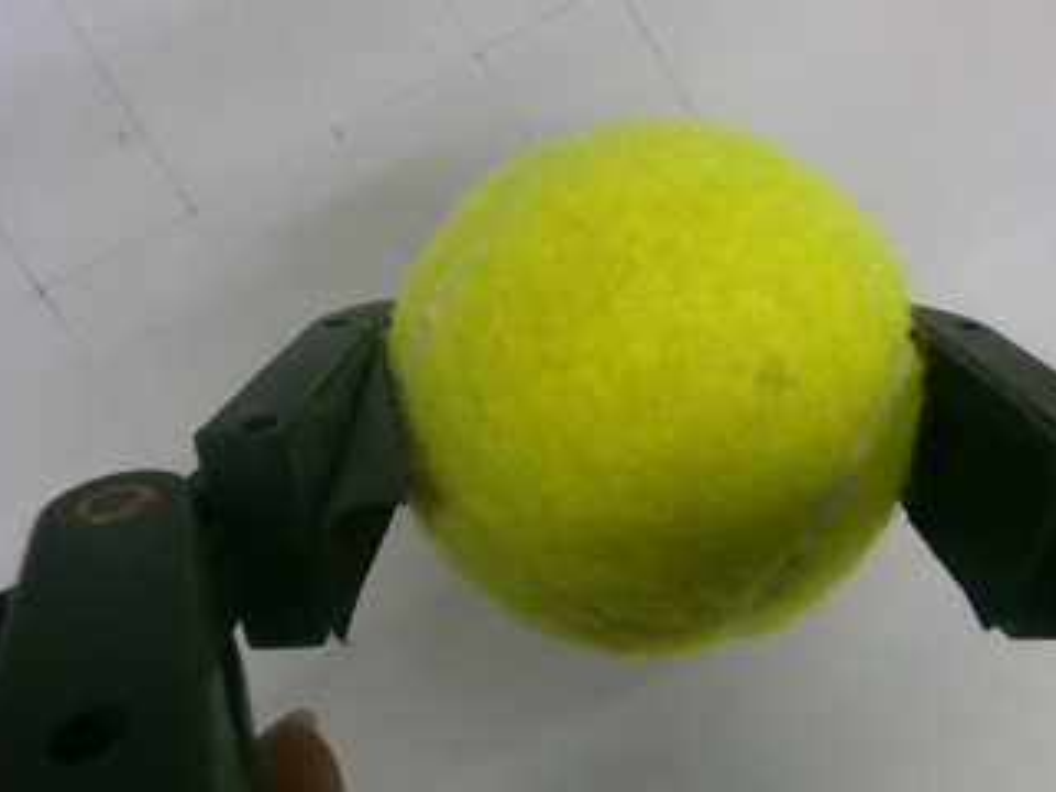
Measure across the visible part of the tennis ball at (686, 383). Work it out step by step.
Physical span ≈ 5.0 cm
Edges: (405, 428), (910, 348)
Span in the image = √((910 - 405)² + (428 - 348)²) = 511 px
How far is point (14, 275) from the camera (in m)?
0.13
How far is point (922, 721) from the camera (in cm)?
15.4
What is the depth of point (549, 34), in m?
0.14
